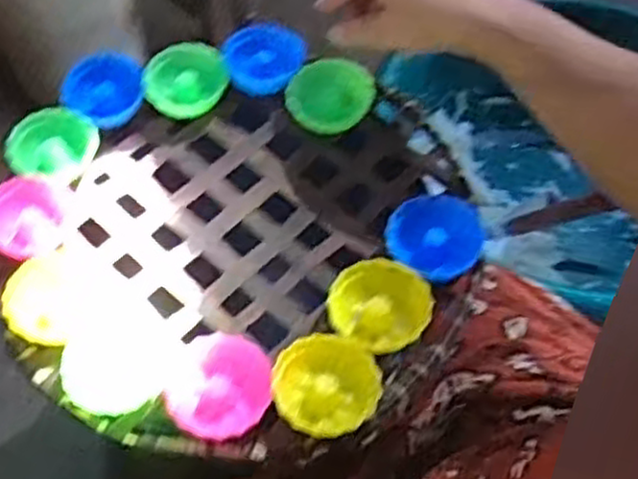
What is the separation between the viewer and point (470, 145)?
102.7 cm

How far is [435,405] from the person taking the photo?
62.1 centimetres

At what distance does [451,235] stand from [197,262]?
0.568ft

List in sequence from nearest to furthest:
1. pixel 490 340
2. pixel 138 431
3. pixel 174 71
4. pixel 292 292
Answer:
pixel 138 431
pixel 292 292
pixel 174 71
pixel 490 340

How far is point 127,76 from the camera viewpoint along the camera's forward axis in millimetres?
579

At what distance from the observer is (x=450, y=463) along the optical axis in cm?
56.0

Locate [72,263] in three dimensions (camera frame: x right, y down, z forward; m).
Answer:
(-0.169, 0.017, 0.509)

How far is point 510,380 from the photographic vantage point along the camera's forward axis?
2.013 feet

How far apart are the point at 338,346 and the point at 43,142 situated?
0.267 meters

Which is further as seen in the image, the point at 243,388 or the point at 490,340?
the point at 490,340

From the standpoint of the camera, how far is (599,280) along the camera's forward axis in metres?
0.939

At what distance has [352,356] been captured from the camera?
0.464m

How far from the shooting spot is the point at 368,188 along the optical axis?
0.567 meters

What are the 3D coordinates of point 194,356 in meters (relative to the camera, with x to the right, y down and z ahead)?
(-0.078, 0.072, 0.466)

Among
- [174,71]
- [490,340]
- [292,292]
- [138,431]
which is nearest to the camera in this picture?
[138,431]

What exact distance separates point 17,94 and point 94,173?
542 mm

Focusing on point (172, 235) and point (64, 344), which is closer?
point (64, 344)

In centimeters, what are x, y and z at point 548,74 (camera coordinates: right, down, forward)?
(14.1, -10.3, 49.4)

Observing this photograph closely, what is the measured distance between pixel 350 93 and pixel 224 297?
0.188 metres

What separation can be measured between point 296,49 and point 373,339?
0.825 feet

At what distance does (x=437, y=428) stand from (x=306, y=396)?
18.9 centimetres

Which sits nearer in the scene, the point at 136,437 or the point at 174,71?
the point at 136,437

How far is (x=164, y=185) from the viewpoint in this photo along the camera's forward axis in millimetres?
558
